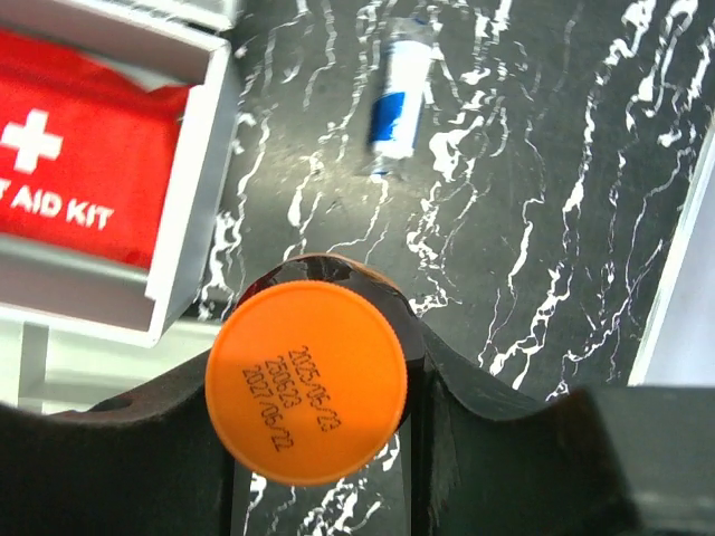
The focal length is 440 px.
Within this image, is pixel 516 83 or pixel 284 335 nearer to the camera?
pixel 284 335

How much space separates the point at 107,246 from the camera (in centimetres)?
29.1

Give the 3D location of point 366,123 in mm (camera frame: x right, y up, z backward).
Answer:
(7, 117, -344)

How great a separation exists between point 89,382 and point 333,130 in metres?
0.275

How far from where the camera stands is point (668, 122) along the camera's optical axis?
0.385 m

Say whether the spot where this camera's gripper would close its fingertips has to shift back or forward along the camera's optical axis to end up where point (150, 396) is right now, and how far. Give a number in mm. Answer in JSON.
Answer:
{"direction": "back", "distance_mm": 74}

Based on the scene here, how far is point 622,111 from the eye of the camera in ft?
1.236

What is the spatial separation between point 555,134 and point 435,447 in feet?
1.169

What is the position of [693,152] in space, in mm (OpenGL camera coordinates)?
(304, 109, -394)

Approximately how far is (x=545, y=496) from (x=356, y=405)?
0.028 m

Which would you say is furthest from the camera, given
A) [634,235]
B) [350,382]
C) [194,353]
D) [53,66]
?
[634,235]

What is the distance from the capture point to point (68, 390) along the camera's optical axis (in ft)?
1.079

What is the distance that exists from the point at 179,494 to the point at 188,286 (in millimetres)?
242

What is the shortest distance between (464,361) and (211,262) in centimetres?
28.2

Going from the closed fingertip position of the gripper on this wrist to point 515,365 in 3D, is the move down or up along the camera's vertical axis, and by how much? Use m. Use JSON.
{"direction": "down", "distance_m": 0.069}

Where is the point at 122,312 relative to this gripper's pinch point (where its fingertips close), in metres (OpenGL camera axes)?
(-0.125, -0.006, -0.097)

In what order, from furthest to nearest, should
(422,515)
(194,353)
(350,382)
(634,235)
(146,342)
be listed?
(634,235)
(194,353)
(146,342)
(422,515)
(350,382)

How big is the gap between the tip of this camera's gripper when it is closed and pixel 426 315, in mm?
240

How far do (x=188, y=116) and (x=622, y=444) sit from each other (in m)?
0.235

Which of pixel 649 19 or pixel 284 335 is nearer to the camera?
pixel 284 335

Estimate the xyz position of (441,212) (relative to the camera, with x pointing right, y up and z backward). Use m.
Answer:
(0.069, 0.049, -0.366)

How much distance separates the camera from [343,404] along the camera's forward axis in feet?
0.216

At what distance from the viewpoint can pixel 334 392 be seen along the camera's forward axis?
0.217ft

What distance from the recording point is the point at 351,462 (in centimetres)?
6.7

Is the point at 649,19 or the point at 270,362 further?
the point at 649,19

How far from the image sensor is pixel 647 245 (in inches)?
15.83

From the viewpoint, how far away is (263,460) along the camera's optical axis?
0.069 meters
